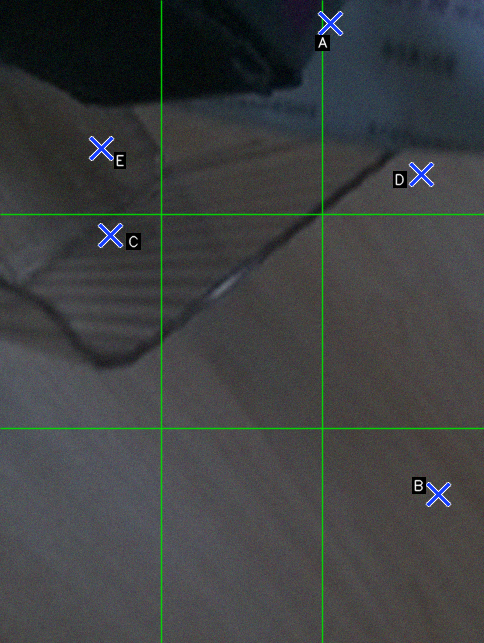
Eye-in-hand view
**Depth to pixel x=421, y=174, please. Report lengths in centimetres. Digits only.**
33.0

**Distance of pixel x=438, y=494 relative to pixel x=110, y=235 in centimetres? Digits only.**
15.7

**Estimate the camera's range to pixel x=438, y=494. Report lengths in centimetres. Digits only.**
33.4

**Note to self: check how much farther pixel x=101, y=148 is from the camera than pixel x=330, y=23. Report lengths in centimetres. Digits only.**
10.3

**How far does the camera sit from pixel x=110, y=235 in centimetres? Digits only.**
25.5

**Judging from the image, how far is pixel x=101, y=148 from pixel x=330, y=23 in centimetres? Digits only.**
11.7

